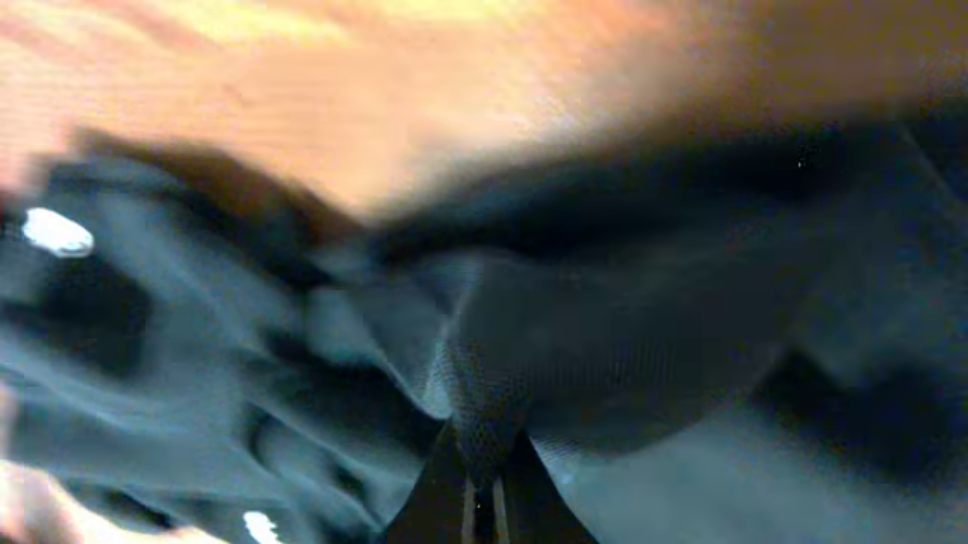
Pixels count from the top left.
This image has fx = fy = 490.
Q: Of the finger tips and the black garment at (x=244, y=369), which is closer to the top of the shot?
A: the black garment at (x=244, y=369)
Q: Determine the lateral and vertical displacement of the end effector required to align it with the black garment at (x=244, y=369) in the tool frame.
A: 8.1 centimetres to the left, then 2.9 centimetres down
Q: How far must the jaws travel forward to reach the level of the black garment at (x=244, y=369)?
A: 6.5 centimetres
